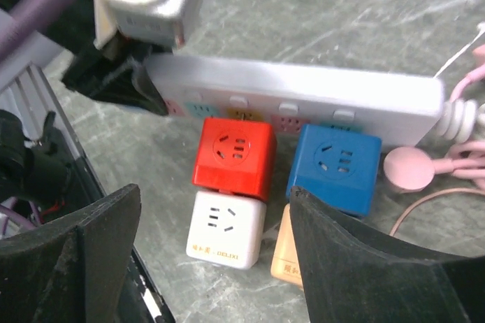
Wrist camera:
Numbering them 1 and 2 from the right in this photo, which gets number 1, the white power strip at (384, 104) or the red cube adapter at (233, 168)?
Answer: the white power strip
As the camera sees it, on which side, right or left, is the red cube adapter at (233, 168) free to be touched without a sideways swipe also catching the white power strip at (384, 104)?
Answer: left
